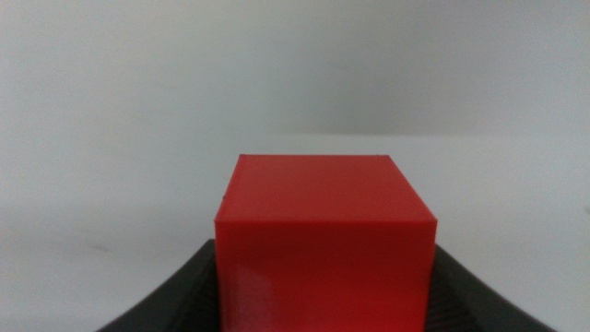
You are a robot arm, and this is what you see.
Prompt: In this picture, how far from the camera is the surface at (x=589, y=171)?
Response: approx. 7.7 inches

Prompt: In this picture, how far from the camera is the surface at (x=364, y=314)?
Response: approx. 4.1 inches

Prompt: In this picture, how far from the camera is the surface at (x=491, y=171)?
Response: approx. 7.7 inches

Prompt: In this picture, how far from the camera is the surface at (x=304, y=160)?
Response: approx. 6.3 inches

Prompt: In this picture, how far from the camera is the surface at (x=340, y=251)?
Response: approx. 4.0 inches

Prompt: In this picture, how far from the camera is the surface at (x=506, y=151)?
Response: approx. 7.7 inches

